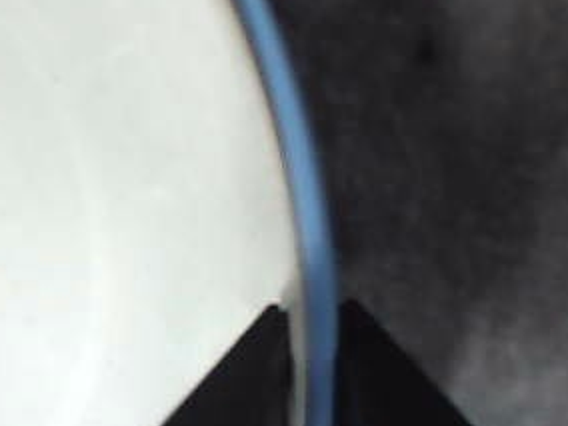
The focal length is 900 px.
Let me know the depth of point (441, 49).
122 millimetres
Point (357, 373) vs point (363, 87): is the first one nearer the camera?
yes
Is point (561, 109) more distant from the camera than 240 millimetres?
no
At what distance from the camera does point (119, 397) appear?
151 millimetres
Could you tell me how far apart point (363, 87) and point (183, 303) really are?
44 millimetres
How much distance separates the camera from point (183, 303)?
141 millimetres
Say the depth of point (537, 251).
123 millimetres
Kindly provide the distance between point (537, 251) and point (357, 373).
36 millimetres
